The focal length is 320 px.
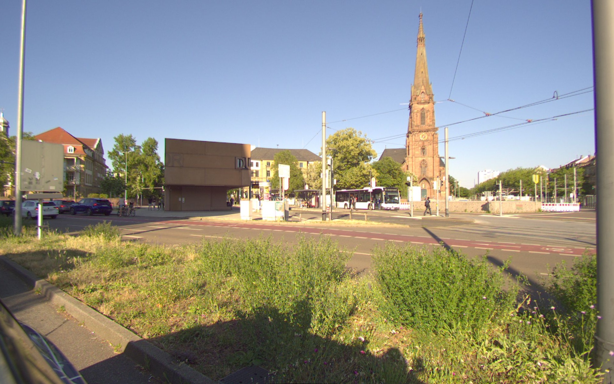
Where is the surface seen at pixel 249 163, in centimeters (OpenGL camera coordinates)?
(-608, 316, -3702)

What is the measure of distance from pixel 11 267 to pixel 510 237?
15646 mm

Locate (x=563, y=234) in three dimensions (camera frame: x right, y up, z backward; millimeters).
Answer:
(11762, -1881, -14350)

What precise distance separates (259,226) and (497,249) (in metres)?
11.3

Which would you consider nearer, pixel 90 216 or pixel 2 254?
pixel 2 254

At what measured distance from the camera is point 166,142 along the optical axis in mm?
33214

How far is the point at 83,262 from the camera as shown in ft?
22.7

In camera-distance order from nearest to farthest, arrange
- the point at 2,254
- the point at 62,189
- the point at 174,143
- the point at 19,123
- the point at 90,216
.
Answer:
the point at 2,254
the point at 62,189
the point at 19,123
the point at 90,216
the point at 174,143

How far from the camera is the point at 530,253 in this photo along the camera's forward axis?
340 inches

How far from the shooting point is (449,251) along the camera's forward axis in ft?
30.3

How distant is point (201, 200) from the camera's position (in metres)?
37.8

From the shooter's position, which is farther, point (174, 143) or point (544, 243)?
point (174, 143)

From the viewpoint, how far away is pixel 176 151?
110ft

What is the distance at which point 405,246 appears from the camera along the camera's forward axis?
33.5 feet

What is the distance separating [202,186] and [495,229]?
27.9m

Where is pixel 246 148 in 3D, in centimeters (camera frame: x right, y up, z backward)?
(-644, 468, -3650)

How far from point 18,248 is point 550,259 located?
1407cm

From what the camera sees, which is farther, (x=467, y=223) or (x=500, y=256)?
(x=467, y=223)

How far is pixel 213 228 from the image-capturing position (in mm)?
16585

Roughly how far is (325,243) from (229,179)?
2648 centimetres

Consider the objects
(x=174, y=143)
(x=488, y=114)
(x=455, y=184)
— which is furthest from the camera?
(x=455, y=184)

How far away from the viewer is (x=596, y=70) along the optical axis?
243 cm

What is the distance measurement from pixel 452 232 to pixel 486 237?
6.39ft
